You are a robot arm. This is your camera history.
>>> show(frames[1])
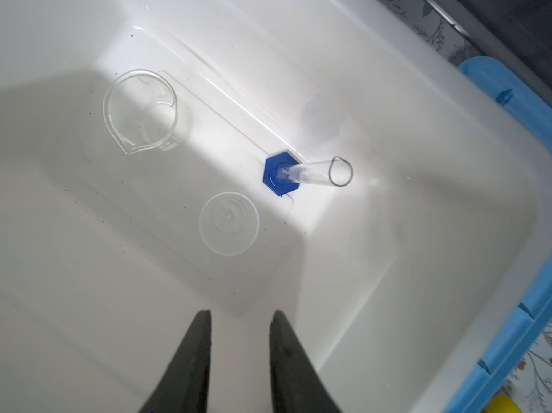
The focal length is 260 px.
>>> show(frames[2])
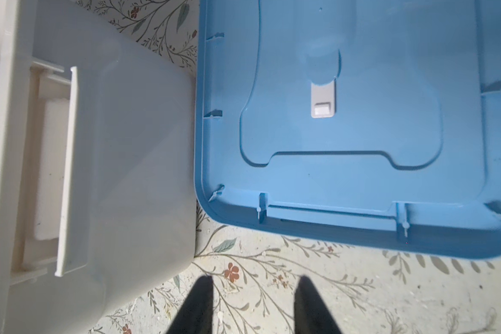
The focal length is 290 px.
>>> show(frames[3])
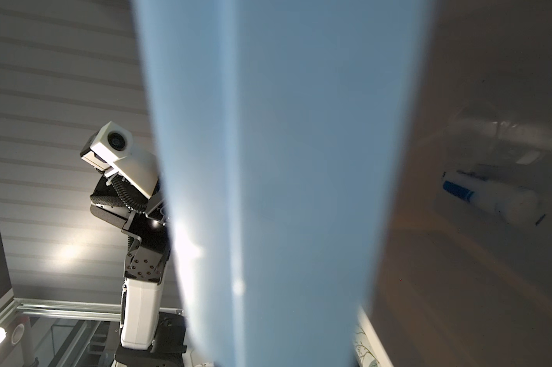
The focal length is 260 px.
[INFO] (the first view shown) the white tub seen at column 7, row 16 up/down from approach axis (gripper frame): up: 10.2 cm
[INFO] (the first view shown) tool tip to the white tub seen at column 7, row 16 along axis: 13.6 cm
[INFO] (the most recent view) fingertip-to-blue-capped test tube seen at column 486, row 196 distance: 27.7 cm
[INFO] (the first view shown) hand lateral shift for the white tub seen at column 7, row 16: left: 15.2 cm
